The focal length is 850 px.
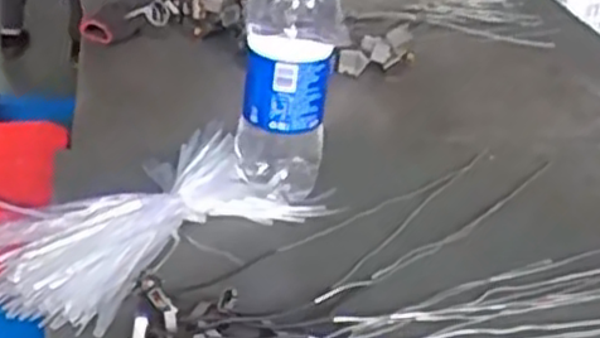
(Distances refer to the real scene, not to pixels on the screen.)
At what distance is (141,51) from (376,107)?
16.78 inches

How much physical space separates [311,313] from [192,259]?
0.553 feet

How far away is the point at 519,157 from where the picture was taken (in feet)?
4.36

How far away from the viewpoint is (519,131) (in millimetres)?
1390

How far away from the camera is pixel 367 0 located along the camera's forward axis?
169.3 cm

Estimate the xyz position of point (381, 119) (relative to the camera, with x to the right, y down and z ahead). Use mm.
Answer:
(130, -80, 1375)

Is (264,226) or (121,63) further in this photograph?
(121,63)

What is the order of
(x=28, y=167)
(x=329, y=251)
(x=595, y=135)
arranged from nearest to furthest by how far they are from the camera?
(x=329, y=251) < (x=595, y=135) < (x=28, y=167)

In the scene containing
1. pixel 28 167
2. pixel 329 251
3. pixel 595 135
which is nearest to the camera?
pixel 329 251

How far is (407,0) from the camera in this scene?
1.83 metres

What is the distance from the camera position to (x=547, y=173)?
1257 mm

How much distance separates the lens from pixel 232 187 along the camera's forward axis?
104.6 cm

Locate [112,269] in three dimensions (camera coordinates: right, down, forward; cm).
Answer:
(-19.3, 10.3, 86.8)

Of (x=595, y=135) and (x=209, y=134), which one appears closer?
(x=209, y=134)

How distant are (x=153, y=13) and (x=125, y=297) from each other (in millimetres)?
854

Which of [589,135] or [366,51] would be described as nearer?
[589,135]

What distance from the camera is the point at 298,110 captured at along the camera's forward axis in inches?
38.96

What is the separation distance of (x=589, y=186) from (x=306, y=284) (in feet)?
1.52

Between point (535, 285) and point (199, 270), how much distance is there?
0.36 metres

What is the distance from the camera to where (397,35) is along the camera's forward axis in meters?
1.46

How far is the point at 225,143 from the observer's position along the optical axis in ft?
3.46

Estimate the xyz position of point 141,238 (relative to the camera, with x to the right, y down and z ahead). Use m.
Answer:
(-0.171, 0.076, 0.915)

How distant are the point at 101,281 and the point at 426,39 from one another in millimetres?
1021
